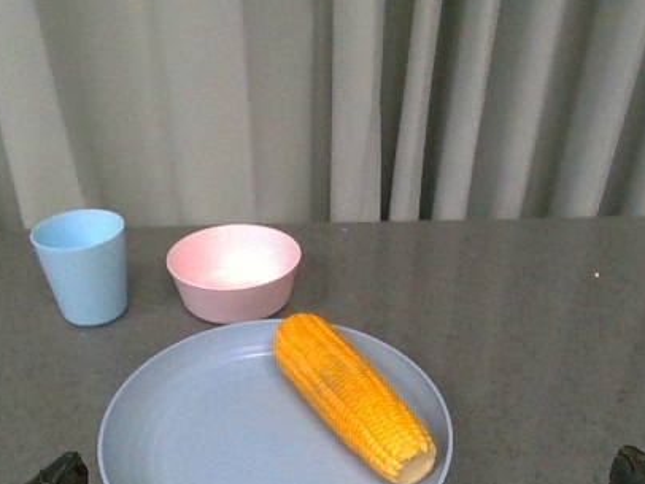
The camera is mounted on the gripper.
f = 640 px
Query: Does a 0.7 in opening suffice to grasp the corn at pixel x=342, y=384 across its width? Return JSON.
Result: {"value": false}
